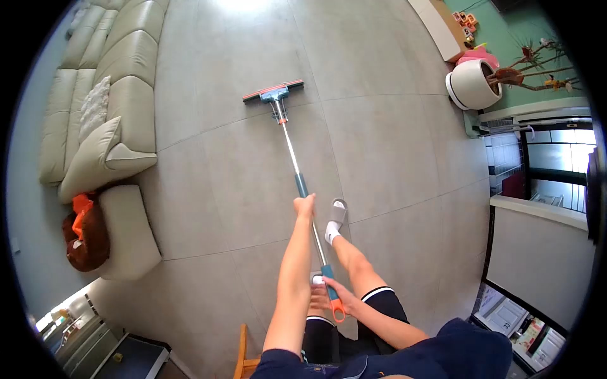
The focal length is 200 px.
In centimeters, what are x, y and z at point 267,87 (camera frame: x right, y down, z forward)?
(-22.2, -66.4, 104.0)

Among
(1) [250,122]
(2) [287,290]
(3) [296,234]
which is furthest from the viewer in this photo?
(1) [250,122]

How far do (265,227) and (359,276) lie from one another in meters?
0.714

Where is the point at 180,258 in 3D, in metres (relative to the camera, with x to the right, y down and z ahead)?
(-0.902, 0.451, 1.155)

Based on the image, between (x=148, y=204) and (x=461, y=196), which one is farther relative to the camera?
(x=461, y=196)

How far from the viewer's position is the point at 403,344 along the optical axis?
32.4 cm

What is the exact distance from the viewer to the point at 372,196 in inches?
47.42

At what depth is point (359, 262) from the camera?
0.743m

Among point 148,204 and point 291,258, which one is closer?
point 291,258

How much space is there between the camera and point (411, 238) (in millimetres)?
1291

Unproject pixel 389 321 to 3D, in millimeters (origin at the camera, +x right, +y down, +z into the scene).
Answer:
(228, 336, 402)

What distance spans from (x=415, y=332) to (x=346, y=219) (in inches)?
34.56

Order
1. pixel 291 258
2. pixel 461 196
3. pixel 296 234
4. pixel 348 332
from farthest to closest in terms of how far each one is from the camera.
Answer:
pixel 461 196 → pixel 348 332 → pixel 296 234 → pixel 291 258

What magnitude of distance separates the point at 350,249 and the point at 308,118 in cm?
82.2

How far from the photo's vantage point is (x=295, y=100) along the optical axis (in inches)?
44.43

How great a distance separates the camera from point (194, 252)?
3.833 ft

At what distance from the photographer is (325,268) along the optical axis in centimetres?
55.1

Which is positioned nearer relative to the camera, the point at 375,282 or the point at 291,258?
the point at 291,258

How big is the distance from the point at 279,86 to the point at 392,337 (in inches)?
50.17

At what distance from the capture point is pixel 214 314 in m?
1.280

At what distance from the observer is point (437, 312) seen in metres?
1.382

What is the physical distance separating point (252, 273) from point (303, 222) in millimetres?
904

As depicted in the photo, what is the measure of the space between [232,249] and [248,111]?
2.943ft
